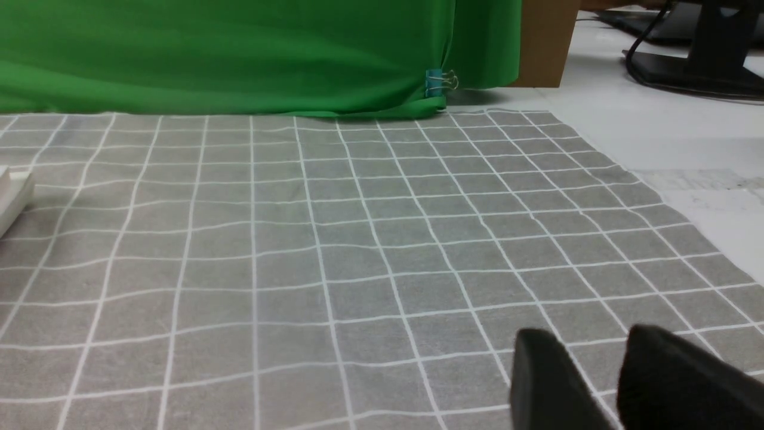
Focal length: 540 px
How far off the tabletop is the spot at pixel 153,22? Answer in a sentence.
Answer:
Its height is 8.6 cm.
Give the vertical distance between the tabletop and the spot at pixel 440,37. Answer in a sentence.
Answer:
It's 8.1 cm up.
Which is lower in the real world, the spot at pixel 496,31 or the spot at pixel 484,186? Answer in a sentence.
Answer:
It's the spot at pixel 484,186.
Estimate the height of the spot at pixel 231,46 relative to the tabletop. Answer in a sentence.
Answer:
It's 6.6 cm up.
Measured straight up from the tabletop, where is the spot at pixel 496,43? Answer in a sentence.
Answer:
Its height is 7.1 cm.
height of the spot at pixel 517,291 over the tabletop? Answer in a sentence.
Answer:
It's 0.0 cm up.
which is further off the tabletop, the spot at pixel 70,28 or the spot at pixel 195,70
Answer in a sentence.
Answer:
It's the spot at pixel 70,28.
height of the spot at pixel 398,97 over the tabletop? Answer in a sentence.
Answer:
It's 1.9 cm up.
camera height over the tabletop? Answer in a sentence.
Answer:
The camera is at 21.8 cm.
